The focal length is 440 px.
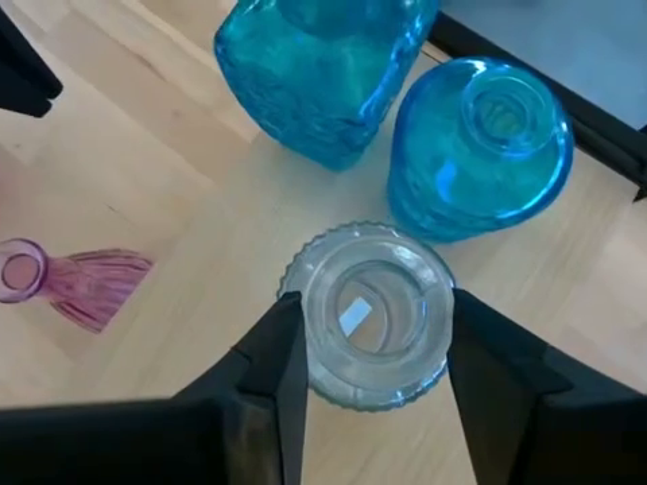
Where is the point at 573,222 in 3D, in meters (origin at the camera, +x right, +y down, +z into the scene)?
(0.136, -0.011, 0.233)

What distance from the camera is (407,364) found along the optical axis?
0.106 metres

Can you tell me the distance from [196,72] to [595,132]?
381 millimetres

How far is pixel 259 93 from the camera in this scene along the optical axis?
175 mm

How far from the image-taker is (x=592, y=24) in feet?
4.453

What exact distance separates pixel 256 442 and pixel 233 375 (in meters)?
0.011

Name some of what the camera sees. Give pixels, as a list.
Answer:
- clear ribbed vase [368,313]

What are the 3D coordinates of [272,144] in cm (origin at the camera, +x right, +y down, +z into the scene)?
(-2.8, -5.5, 24.9)

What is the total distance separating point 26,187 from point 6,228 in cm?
3.9

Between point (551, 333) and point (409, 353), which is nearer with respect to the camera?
point (409, 353)

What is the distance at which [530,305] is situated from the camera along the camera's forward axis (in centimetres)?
22.4

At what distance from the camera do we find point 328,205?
241 mm

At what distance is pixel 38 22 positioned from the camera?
42.9cm

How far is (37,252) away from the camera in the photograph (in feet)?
0.770

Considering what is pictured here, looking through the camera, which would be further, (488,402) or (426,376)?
(426,376)

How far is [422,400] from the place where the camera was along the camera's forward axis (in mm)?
217

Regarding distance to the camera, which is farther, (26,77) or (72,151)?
(72,151)

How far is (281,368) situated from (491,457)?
4.0 cm
